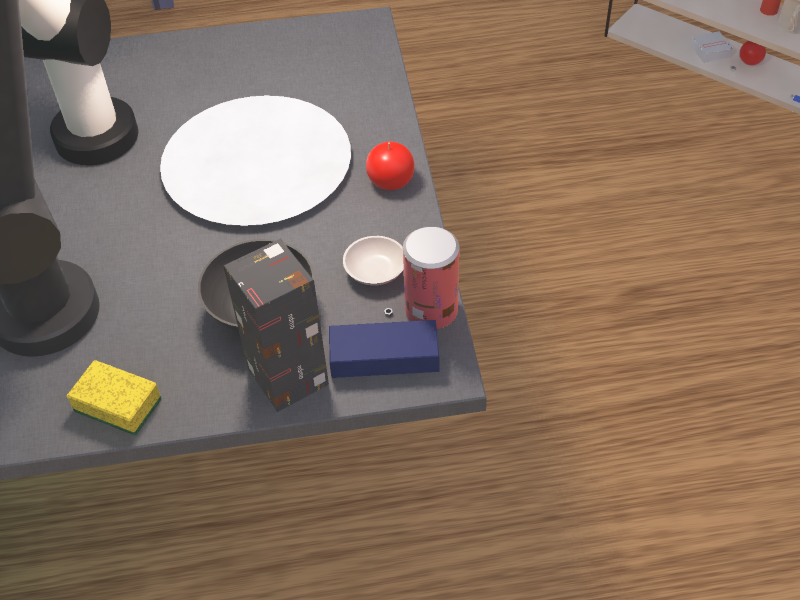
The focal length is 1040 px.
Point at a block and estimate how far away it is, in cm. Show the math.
Location: (383, 348)
Edges: (329, 351), (437, 345)
Span in pixels = √((437 − 329)² + (351 − 345)²) = 108 px
Actual span ≈ 12.7 cm
Depth = focal length × actual span / span in pixels = 1040 × 12.7 / 108 = 122.3 cm
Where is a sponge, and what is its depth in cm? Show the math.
Location: (114, 397)
Edges: (77, 382), (151, 411)
Span in pixels = √((151 − 77)² + (411 − 382)²) = 79 px
Actual span ≈ 9.3 cm
Depth = focal length × actual span / span in pixels = 1040 × 9.3 / 79 = 122.4 cm
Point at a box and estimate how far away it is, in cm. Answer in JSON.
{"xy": [278, 323], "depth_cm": 109.9}
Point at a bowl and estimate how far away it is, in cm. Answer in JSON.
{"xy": [374, 260], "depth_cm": 135.1}
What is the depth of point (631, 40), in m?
2.676
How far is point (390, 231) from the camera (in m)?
1.389
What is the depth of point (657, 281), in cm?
217.4
